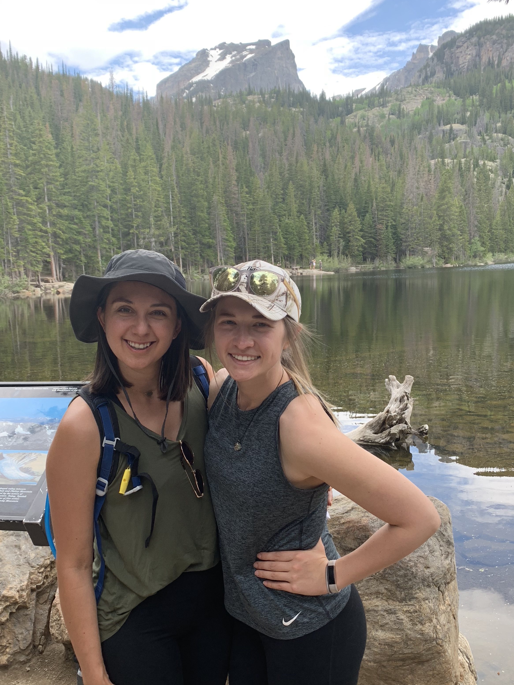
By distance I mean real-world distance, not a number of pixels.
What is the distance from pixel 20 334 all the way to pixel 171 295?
886 inches

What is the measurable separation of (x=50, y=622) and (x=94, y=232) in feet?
186

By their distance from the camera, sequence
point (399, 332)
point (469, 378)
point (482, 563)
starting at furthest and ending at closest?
point (399, 332) → point (469, 378) → point (482, 563)

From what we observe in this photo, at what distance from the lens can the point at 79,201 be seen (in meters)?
57.1

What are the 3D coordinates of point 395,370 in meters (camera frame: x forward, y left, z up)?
(13.83, -3.44, -0.69)

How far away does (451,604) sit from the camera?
2822 mm

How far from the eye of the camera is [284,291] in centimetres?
151

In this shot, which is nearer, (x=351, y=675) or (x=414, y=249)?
(x=351, y=675)

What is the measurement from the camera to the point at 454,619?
9.36 feet

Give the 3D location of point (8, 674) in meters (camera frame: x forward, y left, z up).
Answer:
(2.79, 1.25, -1.68)

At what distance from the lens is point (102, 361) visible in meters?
1.58

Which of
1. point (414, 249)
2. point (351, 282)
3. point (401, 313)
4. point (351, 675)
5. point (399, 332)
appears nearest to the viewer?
point (351, 675)

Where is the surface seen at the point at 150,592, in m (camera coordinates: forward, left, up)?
(1.46, 0.28, -0.66)

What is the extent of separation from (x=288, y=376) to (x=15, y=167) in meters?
55.2

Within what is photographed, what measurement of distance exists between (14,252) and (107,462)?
163ft

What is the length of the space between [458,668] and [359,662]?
1818mm

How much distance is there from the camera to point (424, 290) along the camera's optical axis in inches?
1445

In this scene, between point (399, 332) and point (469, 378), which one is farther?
point (399, 332)

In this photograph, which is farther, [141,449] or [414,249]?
[414,249]

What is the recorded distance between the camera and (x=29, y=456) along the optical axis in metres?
2.80

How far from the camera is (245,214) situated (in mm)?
69838

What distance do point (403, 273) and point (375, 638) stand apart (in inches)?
2427

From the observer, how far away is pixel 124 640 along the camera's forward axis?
1441 mm
